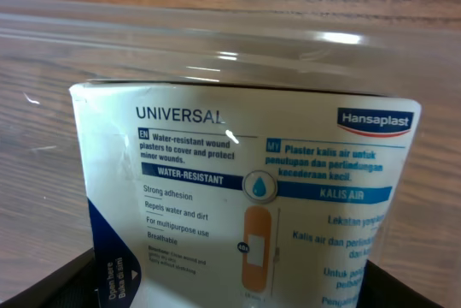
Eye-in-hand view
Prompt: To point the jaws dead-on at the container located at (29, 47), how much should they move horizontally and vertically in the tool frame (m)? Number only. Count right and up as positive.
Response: -0.125, 0.059

